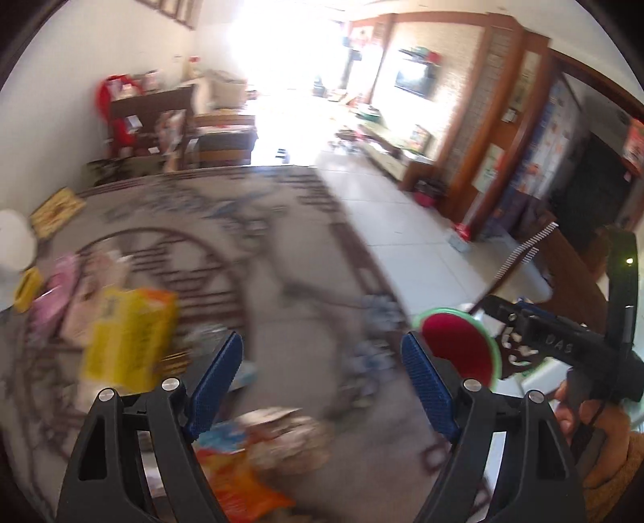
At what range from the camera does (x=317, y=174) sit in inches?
24.96

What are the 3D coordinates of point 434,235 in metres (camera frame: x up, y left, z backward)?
(0.317, -0.983, -2.006)

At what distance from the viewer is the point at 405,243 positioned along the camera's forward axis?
1.810m

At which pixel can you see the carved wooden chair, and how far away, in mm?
(519,353), 463 mm

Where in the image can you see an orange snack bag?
(242,490)

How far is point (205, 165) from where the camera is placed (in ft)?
6.075

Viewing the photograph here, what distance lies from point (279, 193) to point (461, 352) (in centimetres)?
57.9

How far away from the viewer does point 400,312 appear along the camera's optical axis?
36.9cm

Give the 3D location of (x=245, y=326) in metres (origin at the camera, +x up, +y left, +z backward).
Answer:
(-0.071, 0.098, -0.302)

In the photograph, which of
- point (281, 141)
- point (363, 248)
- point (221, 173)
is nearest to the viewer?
point (363, 248)

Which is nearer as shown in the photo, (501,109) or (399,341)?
(399,341)

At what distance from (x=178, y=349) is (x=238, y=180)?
0.429 metres

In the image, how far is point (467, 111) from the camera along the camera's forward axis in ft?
5.590

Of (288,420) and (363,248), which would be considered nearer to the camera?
(288,420)

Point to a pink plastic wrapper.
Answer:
[56,289]

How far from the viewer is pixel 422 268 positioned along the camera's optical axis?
164.8cm

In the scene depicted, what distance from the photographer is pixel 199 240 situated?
386 millimetres

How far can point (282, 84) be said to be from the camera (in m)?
3.762

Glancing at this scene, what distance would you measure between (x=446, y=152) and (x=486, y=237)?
979 mm

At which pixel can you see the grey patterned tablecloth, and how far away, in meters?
(290, 257), 0.401 meters

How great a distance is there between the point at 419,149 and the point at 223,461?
3.074m
